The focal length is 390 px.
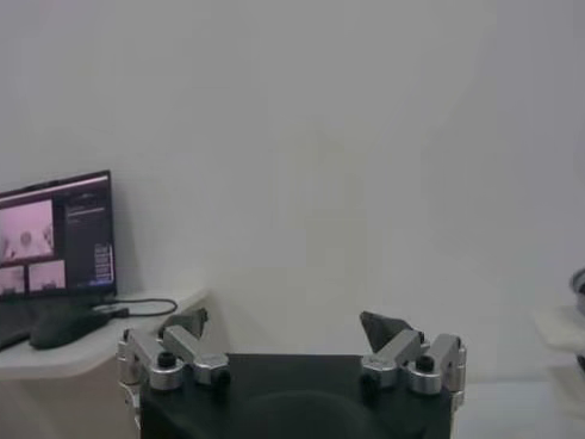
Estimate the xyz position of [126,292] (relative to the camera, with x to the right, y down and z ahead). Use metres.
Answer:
(-0.352, 0.155, 0.809)

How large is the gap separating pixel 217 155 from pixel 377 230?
33.1 cm

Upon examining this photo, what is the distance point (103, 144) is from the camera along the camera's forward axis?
0.813 metres

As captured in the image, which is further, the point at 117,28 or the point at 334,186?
the point at 117,28

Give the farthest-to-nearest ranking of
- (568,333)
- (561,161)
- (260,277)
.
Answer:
1. (260,277)
2. (561,161)
3. (568,333)

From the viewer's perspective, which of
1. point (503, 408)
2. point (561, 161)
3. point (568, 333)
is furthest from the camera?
point (561, 161)

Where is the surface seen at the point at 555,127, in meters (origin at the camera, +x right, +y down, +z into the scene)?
(0.403, -0.141, 0.620)

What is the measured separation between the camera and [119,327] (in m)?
0.554

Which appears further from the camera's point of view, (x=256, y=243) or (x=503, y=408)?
(x=256, y=243)

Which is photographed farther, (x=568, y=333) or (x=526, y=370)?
(x=526, y=370)

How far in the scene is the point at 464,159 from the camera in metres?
0.653

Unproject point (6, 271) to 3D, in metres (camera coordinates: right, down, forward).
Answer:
(-0.651, 0.118, 0.847)

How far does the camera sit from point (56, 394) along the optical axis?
0.872 metres

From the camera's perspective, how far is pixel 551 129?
622 millimetres

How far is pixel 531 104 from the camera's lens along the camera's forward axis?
2.056 ft

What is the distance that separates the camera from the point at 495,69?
0.637 meters

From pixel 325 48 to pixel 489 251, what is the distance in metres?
0.441

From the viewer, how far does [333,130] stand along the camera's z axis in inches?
27.60

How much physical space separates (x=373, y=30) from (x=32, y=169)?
78.6 cm

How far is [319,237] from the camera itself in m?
0.714

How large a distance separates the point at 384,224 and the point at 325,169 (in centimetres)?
14.0

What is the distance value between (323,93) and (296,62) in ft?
0.255

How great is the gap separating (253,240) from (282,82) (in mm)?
296
